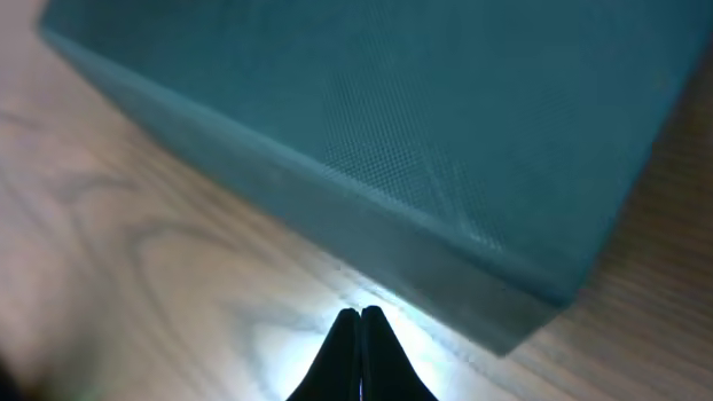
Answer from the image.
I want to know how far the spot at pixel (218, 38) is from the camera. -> Roughly 10.6 centimeters
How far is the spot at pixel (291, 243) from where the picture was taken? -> Roughly 19.8 centimeters
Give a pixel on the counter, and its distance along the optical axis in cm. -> (61, 316), 28.3 centimeters
